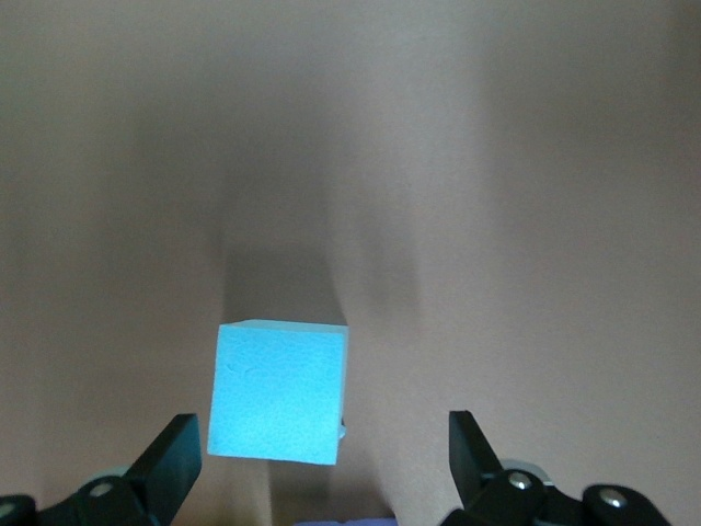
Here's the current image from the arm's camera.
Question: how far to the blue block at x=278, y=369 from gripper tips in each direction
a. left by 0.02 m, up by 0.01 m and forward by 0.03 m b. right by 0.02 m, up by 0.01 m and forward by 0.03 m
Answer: a

